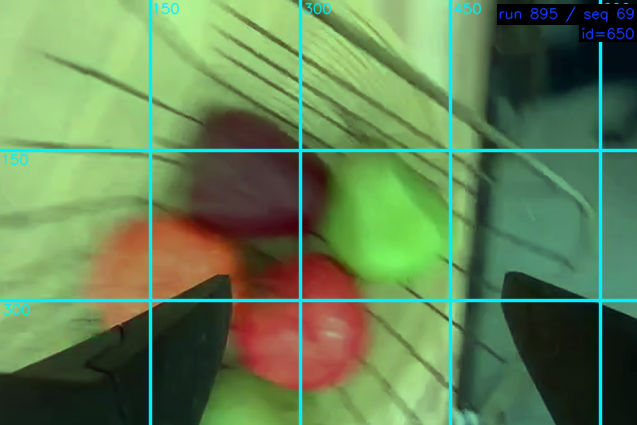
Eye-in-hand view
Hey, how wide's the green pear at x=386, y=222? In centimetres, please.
7.9
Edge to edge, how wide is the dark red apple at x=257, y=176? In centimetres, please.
7.2
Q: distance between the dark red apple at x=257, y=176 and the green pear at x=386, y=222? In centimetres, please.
7.1
